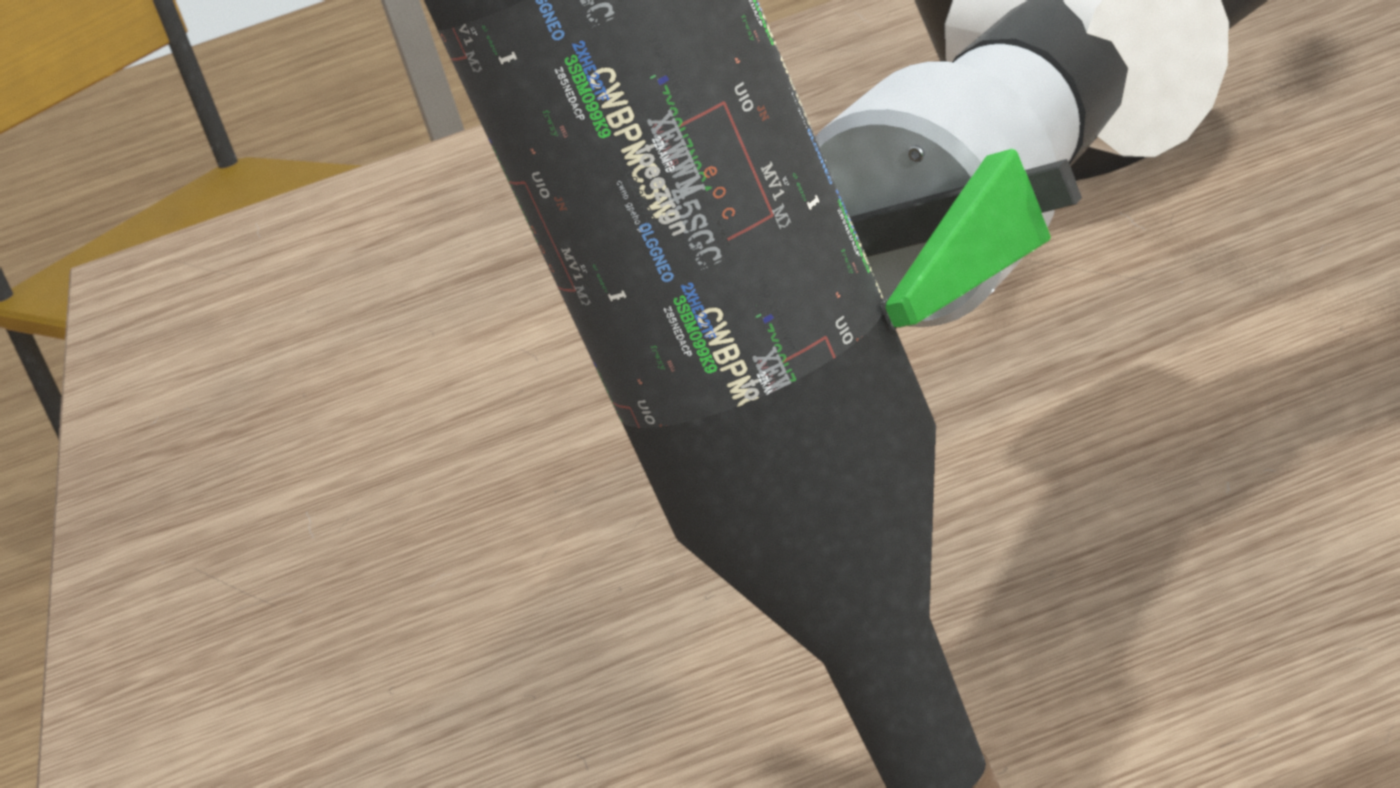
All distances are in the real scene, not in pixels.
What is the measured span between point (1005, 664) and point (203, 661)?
1.043ft

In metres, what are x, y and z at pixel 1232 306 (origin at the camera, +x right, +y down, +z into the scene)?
(0.210, -0.034, 0.822)

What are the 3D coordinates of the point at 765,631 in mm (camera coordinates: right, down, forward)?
(22, 81, 715)

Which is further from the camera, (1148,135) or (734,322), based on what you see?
(1148,135)

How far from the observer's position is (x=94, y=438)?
1.011m

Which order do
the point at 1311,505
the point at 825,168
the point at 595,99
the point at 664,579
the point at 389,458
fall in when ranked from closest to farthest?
the point at 595,99 → the point at 825,168 → the point at 1311,505 → the point at 664,579 → the point at 389,458

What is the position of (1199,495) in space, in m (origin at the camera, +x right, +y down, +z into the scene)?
(0.171, 0.035, 0.715)

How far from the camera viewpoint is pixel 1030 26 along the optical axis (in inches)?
26.83

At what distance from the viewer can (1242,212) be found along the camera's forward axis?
2.921ft

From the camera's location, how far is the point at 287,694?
76.2cm

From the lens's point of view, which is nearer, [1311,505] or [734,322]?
[734,322]

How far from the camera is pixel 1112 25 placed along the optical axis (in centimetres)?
69.4

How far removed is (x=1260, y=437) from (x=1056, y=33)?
16.5cm

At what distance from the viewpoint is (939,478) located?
30.32 inches

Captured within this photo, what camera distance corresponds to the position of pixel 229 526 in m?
0.891

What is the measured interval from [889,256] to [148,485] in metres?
0.456

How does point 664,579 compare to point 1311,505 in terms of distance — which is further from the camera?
point 664,579

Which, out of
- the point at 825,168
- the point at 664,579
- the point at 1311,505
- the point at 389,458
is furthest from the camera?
the point at 389,458

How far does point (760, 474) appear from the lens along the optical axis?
0.518 metres

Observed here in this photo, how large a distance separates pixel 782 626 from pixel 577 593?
22.2 centimetres

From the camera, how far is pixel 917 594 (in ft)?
1.813

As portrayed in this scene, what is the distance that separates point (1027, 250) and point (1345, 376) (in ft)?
0.769

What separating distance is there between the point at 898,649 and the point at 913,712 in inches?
0.75
